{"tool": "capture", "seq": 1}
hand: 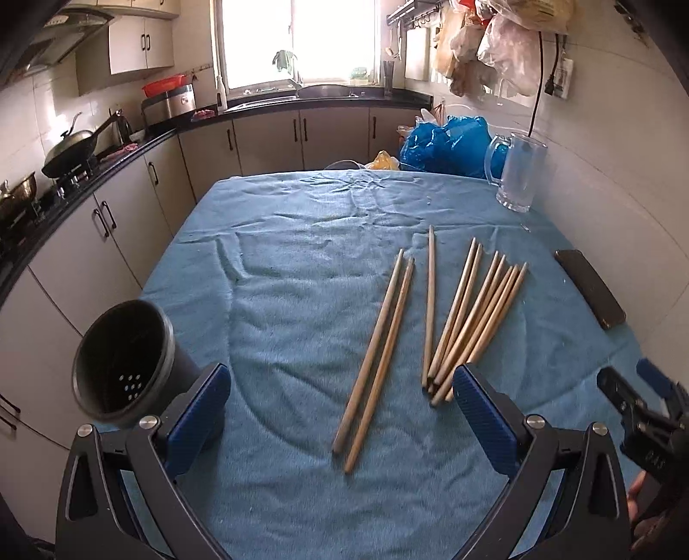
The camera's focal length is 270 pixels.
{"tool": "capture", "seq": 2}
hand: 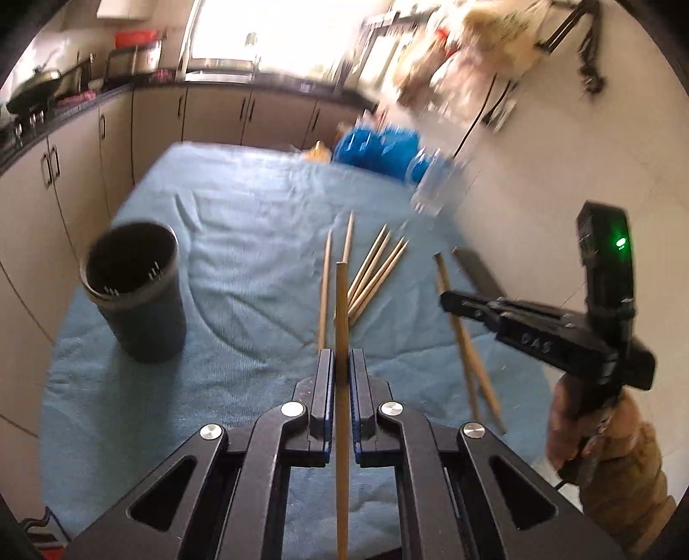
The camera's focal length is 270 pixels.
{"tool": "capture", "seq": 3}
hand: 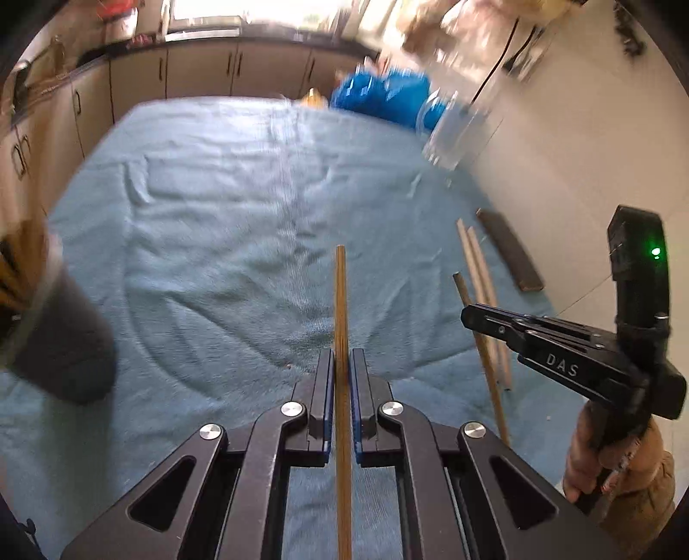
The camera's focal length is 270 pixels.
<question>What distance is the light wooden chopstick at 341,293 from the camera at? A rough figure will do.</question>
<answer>about 0.15 meters</answer>
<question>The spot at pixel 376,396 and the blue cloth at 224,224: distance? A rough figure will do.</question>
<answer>about 0.21 meters</answer>
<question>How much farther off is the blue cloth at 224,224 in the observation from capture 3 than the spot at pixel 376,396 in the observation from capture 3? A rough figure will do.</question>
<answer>about 0.14 meters</answer>
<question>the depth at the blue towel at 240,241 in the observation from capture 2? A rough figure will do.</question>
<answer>about 0.33 meters</answer>
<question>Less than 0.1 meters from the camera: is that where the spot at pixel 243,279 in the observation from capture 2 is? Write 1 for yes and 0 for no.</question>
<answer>0</answer>
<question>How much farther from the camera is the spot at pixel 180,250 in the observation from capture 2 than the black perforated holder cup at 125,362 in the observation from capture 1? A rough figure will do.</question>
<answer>0.15 meters</answer>
